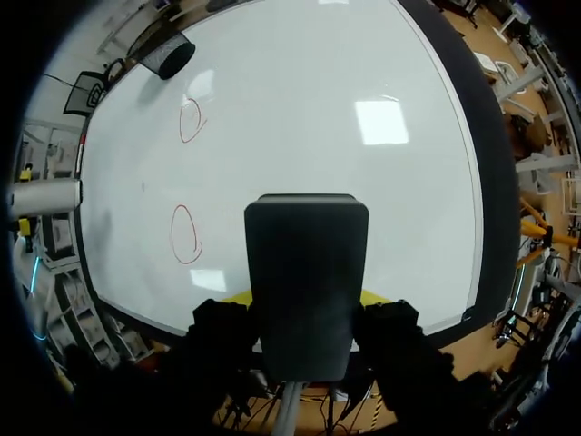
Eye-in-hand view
The distance between the lens and the spot at pixel (359, 130) is 17.1 centimetres.
The spot at pixel (309, 114) has a depth from the camera of 17.6 centimetres.
Looking at the spot at pixel (352, 272) and the spot at pixel (451, 127), the one further back is the spot at pixel (451, 127).
